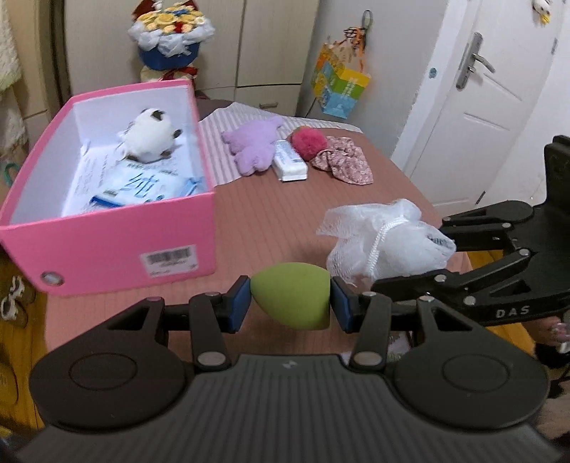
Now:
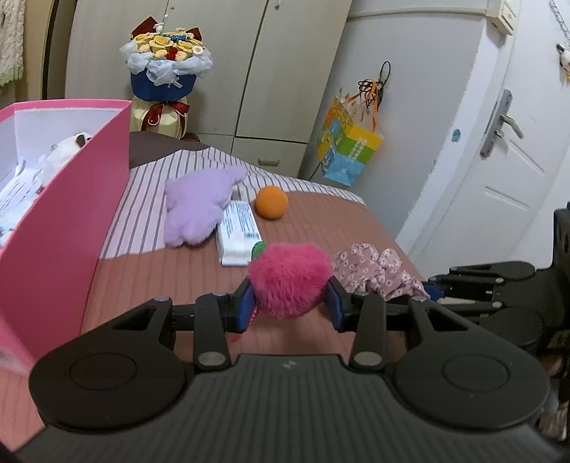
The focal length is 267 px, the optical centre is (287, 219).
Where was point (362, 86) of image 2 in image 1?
[348, 33]
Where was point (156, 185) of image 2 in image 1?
[213, 138]
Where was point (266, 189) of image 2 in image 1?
[299, 129]
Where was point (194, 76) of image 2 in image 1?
[199, 42]
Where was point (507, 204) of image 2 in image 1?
[487, 127]
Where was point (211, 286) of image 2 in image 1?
[281, 194]
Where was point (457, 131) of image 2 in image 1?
[433, 69]
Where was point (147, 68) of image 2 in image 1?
[158, 43]
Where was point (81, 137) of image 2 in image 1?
[157, 112]
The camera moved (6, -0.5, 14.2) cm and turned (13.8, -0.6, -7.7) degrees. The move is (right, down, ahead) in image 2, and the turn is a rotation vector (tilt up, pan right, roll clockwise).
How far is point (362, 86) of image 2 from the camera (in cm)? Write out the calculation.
Same point in image 1: (348, 33)
Lens distortion: too large to triangulate
Depth by eye ≈ 73.7 cm
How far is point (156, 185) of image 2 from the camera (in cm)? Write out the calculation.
Same point in image 1: (213, 138)
Lens distortion: too large to triangulate
Depth by eye ≈ 31.2 cm
